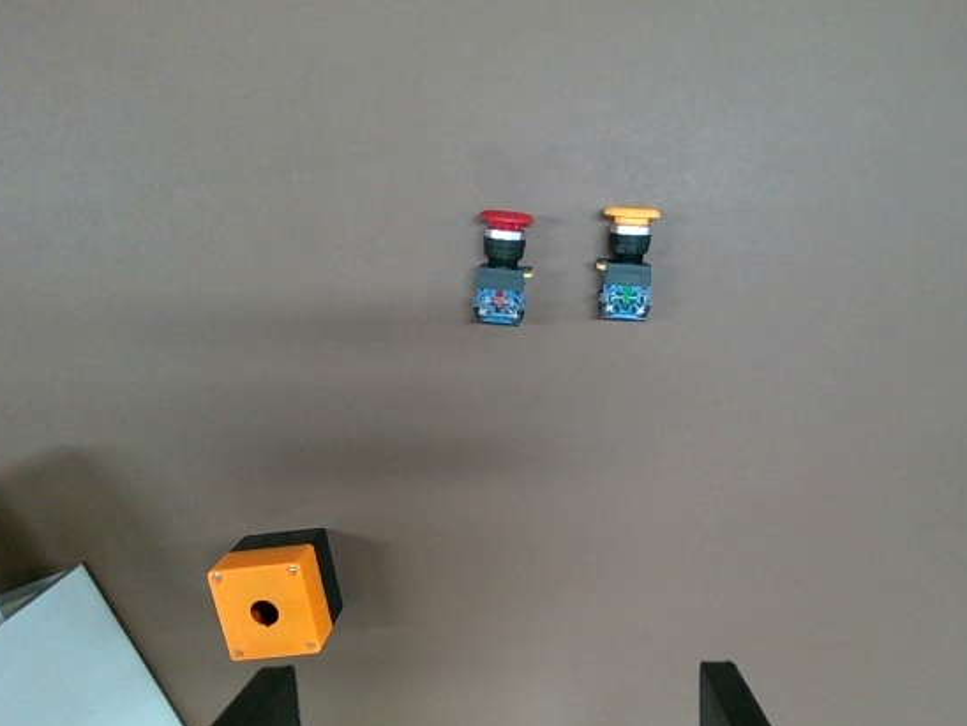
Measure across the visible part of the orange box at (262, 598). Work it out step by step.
Actual size ≈ 9.1 cm
Edges: (214, 606), (336, 587)
Size in the image = √((336 - 214)² + (606 - 587)²) = 123 px
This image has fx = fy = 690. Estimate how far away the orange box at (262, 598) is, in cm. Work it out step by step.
Depth = focal length × actual size / size in the image = 690 × 9.1 / 123 = 51.0 cm
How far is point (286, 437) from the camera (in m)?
0.541
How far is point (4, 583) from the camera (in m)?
0.578
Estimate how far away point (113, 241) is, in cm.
50.0
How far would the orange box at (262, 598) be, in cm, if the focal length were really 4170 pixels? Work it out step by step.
Depth = focal length × actual size / size in the image = 4170 × 9.1 / 123 = 308.5 cm
